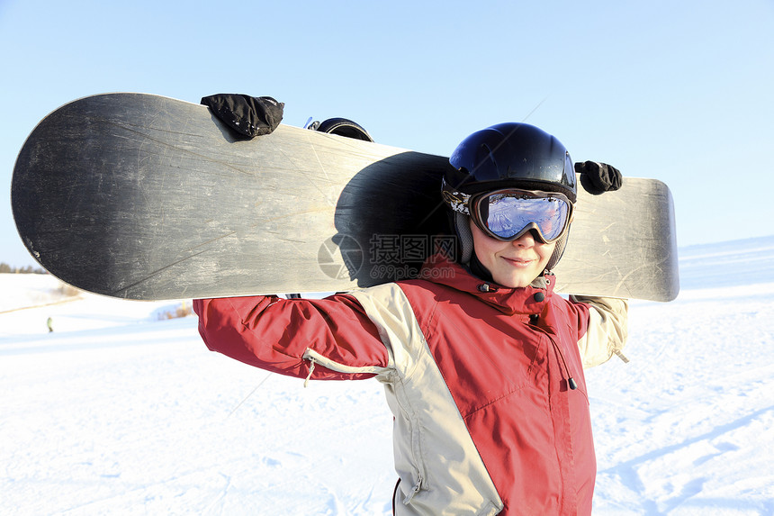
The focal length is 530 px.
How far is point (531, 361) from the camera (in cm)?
88.6
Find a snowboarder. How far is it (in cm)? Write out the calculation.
Position in the image: (463, 339)
Edges: (395, 512), (561, 145)
Span in pixels = √((561 − 395)² + (512 − 145)²) = 403 px
Physical span ≈ 65.3 cm
Distance from the camera = focal length × physical span ÷ span in pixels = 530 × 65.3 ÷ 403 = 85.9 cm
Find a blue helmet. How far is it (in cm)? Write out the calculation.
Position in the image: (512, 161)
Edges: (449, 158), (572, 165)
Span in pixels = √((572 − 449)² + (165 − 158)²) = 123 px
Physical span ≈ 22.8 cm
Distance from the camera = focal length × physical span ÷ span in pixels = 530 × 22.8 ÷ 123 = 98.2 cm
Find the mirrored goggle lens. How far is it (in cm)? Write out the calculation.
Position in the image: (523, 215)
Edges: (479, 212), (568, 217)
Span in pixels = √((568 − 479)² + (217 − 212)²) = 89 px
Physical span ≈ 16.0 cm
Distance from the camera = focal length × physical span ÷ span in pixels = 530 × 16.0 ÷ 89 = 95.3 cm
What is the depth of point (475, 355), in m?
0.863
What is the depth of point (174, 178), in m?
0.873
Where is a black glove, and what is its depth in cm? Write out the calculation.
Position in the image: (246, 113)
Edges: (202, 103), (281, 120)
Span in pixels = √((281 − 202)² + (120 − 103)²) = 81 px
Physical span ≈ 13.4 cm
Distance from the camera = focal length × physical span ÷ span in pixels = 530 × 13.4 ÷ 81 = 87.7 cm
